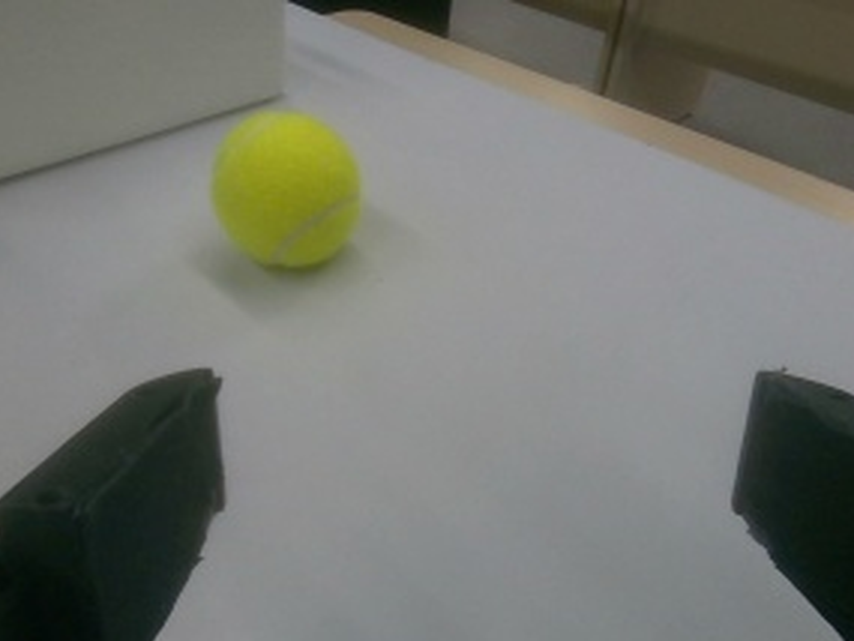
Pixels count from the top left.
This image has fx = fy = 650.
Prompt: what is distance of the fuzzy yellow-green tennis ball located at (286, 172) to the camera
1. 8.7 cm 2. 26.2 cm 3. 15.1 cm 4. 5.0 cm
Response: 2

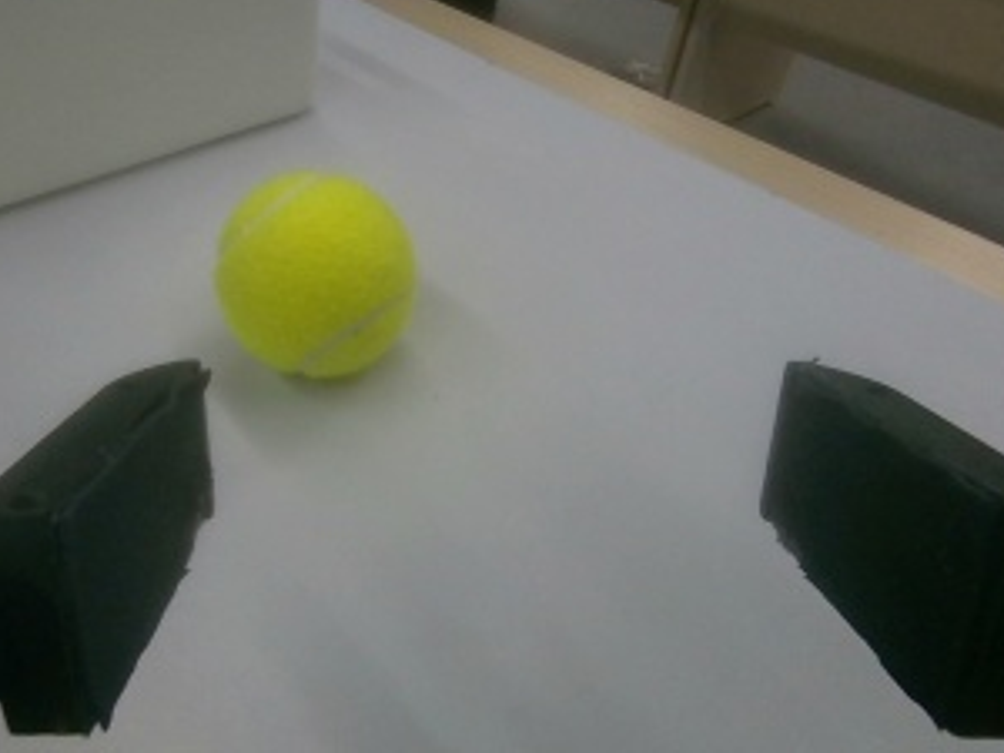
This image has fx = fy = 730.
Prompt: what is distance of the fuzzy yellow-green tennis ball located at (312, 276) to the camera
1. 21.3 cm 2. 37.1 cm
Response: 1

